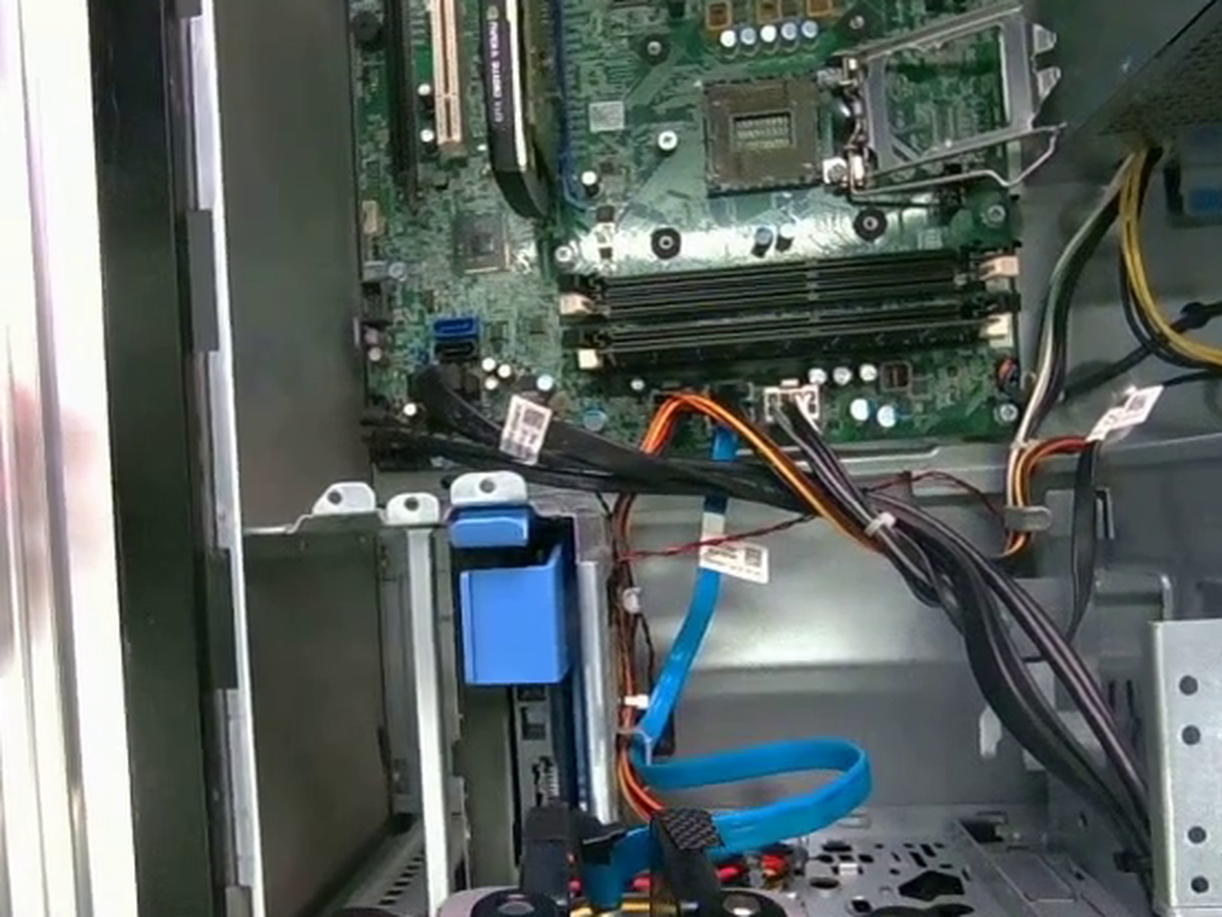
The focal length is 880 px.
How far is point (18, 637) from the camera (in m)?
0.393
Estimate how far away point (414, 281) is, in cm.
34.7
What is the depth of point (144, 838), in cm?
19.3
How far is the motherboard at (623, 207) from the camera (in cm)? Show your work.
True size ≈ 24.6 cm
Endpoints: (361, 207), (1015, 207)
Size in the image = 1015 − 361 = 654 px
Distance from the camera = focal length × true size / size in the image = 880 × 24.6 / 654 = 33.1 cm
